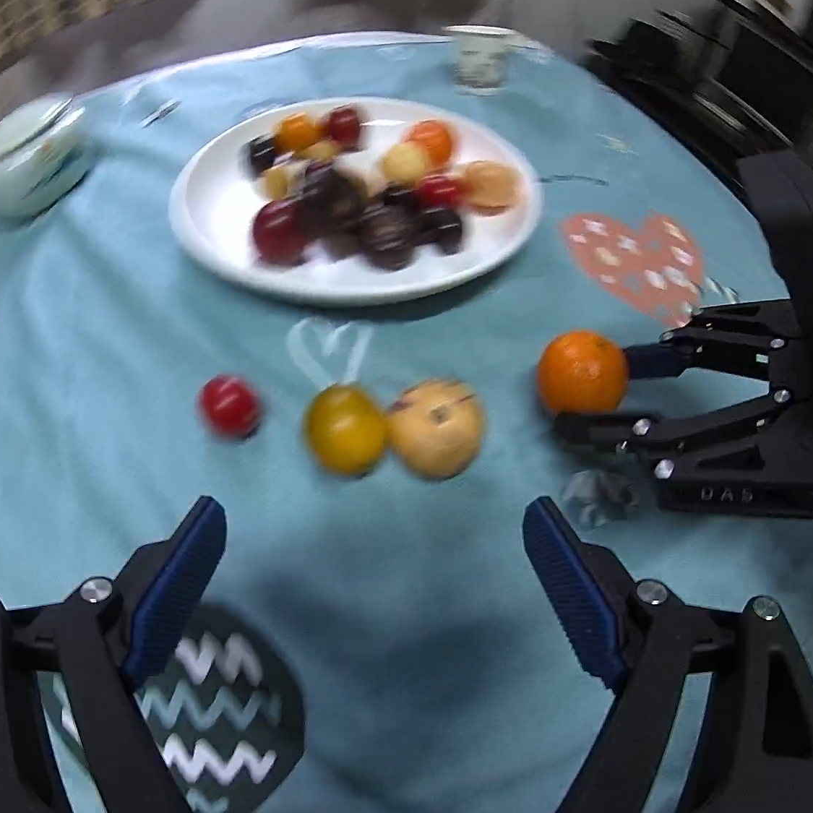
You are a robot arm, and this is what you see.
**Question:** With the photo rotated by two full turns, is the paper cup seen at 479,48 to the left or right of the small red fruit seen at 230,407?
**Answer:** Right.

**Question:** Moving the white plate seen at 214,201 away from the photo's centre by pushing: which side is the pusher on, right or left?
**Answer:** Right.

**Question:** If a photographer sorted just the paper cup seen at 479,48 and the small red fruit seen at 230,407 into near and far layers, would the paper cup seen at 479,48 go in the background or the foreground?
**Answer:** The background.

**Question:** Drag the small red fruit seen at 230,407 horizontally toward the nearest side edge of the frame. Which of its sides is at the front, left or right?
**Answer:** Left.

